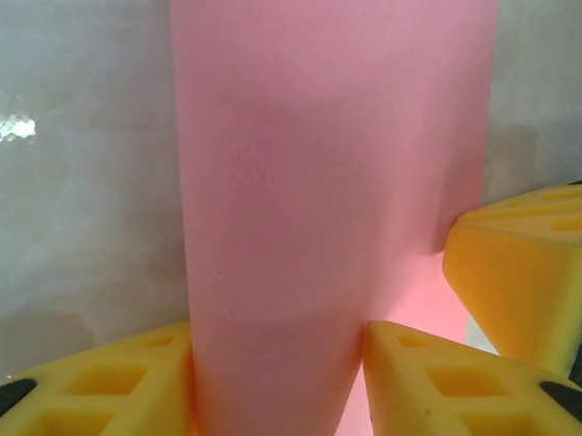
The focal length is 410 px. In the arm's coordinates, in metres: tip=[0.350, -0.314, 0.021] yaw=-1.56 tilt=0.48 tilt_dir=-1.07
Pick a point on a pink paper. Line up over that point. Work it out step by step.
Pink paper: at (333, 52)
Where the gripper would land: (287, 338)
Offset right in the image ≈ 0.003 m
Offset up in the image ≈ 0.061 m
Image right, in the arm's axes = (cos(yaw), sin(yaw)) = (cos(-1.56), sin(-1.56)) = (0.011, -1.000)
Image up, in the arm's axes = (-sin(yaw), cos(yaw)) = (1.000, 0.011)
Move = offset right × image right + offset up × image up = 0.003 × (0.011, -1.000) + 0.061 × (1.000, 0.011) = (0.061, -0.002) m
New position = tip + move = (0.350, -0.314) + (0.061, -0.002) = (0.411, -0.316) m
Distance to move = √(0.061² + (-0.002)²) = 0.061 m
Already lined up (within 0.02 m)? 0.061 ≥ 0.02, so no
